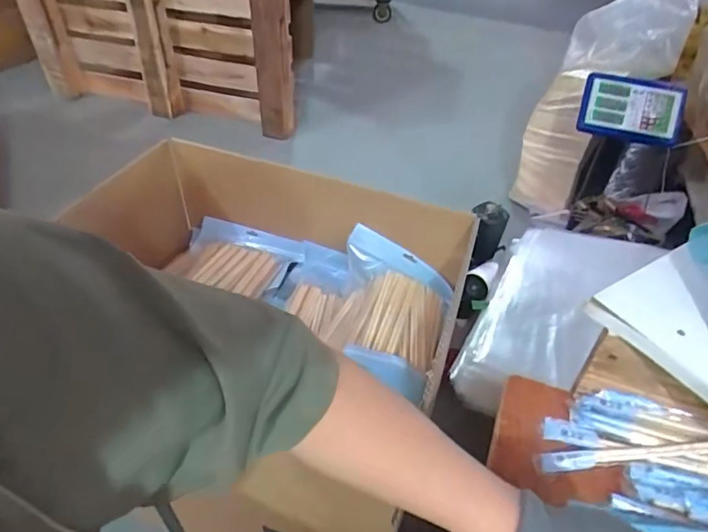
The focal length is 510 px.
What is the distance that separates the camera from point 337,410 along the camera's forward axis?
12.53 inches

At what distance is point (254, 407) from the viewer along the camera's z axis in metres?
0.316

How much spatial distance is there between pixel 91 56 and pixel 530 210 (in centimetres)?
180.5

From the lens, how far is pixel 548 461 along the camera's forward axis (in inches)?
19.57

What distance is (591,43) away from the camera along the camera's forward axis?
4.244ft

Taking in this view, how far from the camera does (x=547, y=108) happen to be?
146.5 centimetres

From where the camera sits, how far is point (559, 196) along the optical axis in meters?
1.622

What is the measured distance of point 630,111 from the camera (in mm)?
1231

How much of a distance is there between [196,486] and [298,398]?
8.7 centimetres

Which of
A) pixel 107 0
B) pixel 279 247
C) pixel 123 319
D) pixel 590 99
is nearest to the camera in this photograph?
pixel 123 319

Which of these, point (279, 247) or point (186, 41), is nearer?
point (279, 247)

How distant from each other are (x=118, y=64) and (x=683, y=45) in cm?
195.9

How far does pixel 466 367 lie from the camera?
32.17 inches

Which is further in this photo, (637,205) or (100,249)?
(637,205)

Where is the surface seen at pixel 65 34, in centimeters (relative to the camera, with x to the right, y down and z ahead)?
(-110.2, -88.5, 195.8)

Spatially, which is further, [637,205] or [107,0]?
[107,0]

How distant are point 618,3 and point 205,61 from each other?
1382 millimetres

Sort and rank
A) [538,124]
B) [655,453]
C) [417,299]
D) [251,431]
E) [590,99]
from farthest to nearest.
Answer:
[538,124] → [590,99] → [417,299] → [655,453] → [251,431]

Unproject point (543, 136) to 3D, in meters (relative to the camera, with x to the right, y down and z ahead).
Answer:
(0.573, -0.392, 1.522)

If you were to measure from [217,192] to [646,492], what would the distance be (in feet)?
2.310

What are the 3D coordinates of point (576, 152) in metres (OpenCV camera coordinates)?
(0.670, -0.341, 1.512)

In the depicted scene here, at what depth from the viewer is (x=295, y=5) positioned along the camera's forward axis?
2.051 meters

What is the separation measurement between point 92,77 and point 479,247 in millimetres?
1881
